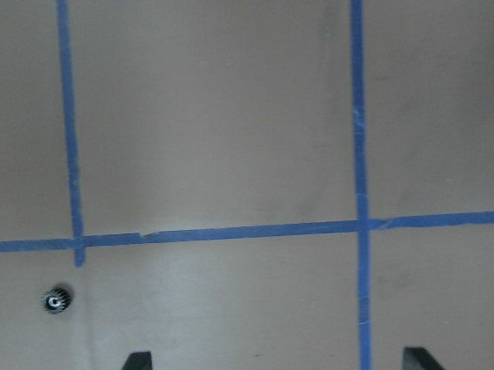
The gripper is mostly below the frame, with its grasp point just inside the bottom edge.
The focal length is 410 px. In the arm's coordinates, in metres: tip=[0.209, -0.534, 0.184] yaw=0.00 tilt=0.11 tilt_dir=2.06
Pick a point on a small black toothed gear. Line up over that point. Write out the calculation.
Small black toothed gear: pixel (57, 299)
Going straight down, the gripper lands at: (271, 275)
Error right in the picture: about -0.190 m
Error up in the picture: about -0.019 m
Picture right, in the arm's axes = (cos(yaw), sin(yaw)) = (cos(0.00), sin(0.00)) = (1.000, 0.000)
Picture up, in the arm's axes = (-sin(yaw), cos(yaw)) = (0.000, 1.000)
Move = error right * picture right + error up * picture up = -0.190 * (1.000, 0.000) + (-0.019) * (0.000, 1.000) = (-0.190, -0.019) m
New position = tip + move = (0.209, -0.534) + (-0.190, -0.019) = (0.019, -0.553) m
Length of the move = sqrt((-0.190)^2 + (-0.019)^2) = 0.191 m
Lined up before moving (within 0.02 m)? 0.191 >= 0.02, so no
